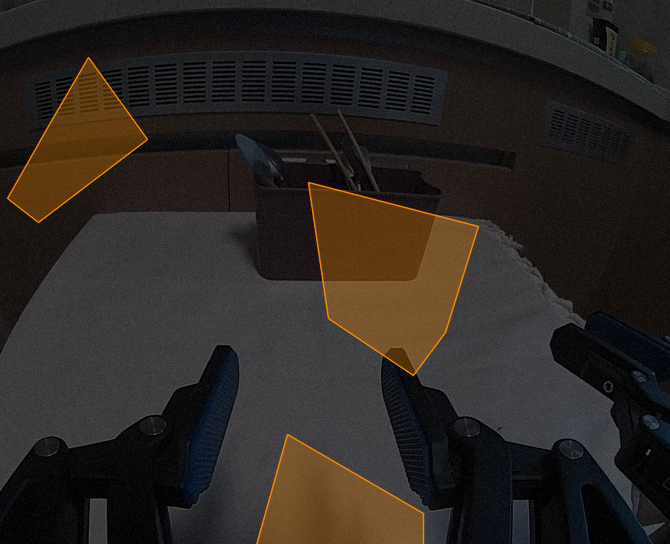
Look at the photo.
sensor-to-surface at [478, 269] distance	44.0 centimetres
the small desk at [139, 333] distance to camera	29.1 centimetres
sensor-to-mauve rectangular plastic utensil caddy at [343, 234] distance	35.9 centimetres
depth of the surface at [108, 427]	21.2 centimetres
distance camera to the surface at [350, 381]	28.4 centimetres
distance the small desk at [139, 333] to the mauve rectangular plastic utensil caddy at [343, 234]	21.4 centimetres
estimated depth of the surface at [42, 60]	31.1 centimetres
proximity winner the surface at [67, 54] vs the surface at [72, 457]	The surface at [72, 457]
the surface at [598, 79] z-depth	43.5 centimetres
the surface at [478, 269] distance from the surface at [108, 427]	42.6 centimetres
